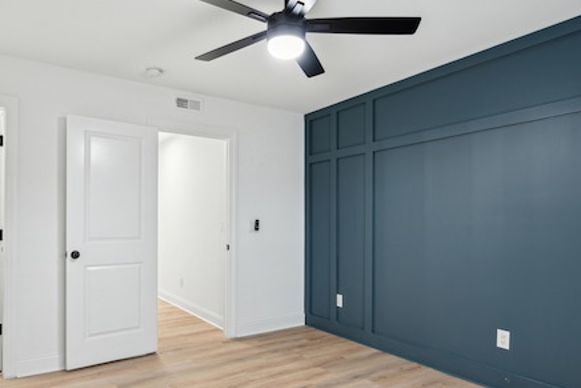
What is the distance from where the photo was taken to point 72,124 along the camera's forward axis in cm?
311

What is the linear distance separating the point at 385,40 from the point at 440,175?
3.80 feet

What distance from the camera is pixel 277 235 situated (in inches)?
173

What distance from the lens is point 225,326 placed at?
4.01 metres

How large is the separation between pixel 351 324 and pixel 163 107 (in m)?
2.78

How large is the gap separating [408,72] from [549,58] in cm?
101

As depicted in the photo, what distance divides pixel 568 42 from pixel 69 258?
3.75 meters

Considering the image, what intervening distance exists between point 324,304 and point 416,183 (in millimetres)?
1679

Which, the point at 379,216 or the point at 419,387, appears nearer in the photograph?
the point at 419,387

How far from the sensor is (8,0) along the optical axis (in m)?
2.25

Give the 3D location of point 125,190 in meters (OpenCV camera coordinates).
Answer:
(-1.41, -0.03, 3.34)

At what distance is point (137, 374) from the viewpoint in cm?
293

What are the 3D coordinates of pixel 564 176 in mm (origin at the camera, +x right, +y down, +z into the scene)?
(1711, -96, 2679)

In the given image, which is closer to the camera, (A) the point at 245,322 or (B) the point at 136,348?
(B) the point at 136,348

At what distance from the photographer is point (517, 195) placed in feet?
9.46

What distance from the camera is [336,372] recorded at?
10.1 ft

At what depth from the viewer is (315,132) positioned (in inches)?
181

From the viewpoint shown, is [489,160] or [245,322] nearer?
[489,160]

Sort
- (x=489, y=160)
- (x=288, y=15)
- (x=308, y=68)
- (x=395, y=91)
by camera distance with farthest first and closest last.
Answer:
(x=395, y=91)
(x=489, y=160)
(x=308, y=68)
(x=288, y=15)

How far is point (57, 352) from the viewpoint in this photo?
2.99m

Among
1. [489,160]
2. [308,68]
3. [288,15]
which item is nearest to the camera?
[288,15]

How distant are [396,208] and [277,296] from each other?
1.62 m

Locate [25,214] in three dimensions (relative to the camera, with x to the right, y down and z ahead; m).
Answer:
(-2.04, 0.16, 2.95)
